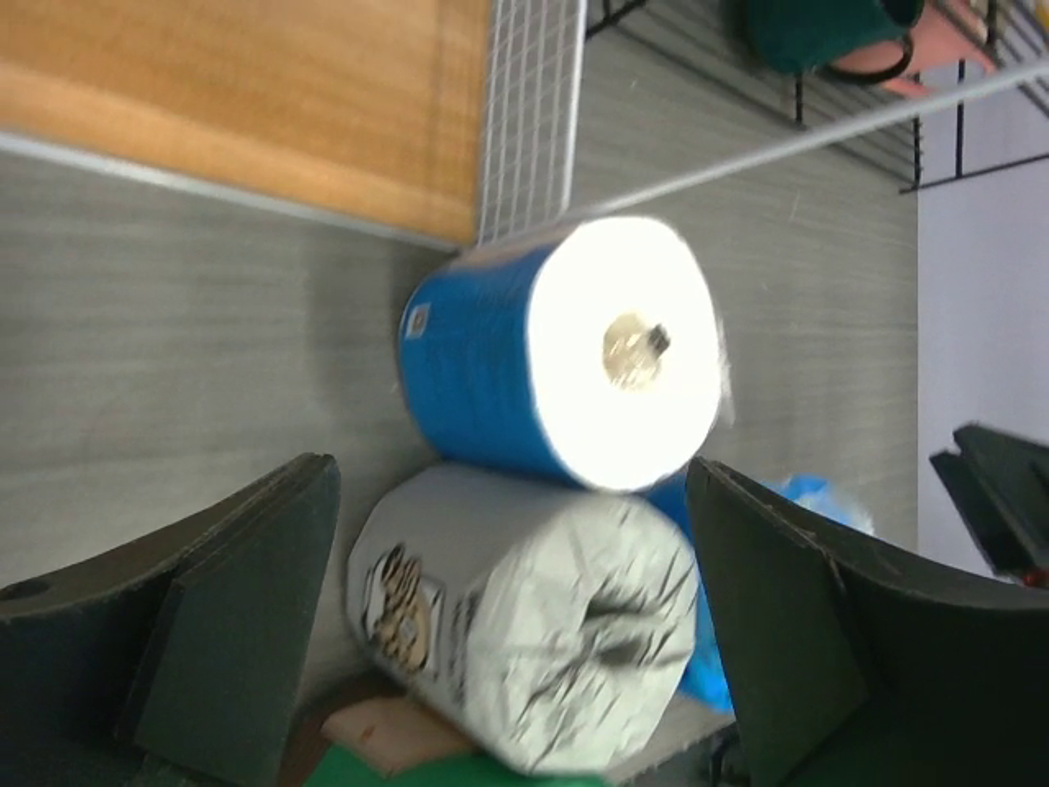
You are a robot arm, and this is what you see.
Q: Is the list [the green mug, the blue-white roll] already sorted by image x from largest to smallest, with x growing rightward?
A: Yes.
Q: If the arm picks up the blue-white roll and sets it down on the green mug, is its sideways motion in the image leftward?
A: No.
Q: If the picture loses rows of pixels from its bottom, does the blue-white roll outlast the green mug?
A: No.
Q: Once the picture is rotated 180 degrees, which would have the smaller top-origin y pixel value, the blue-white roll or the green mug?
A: The blue-white roll.
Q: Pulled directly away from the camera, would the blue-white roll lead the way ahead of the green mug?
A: No.
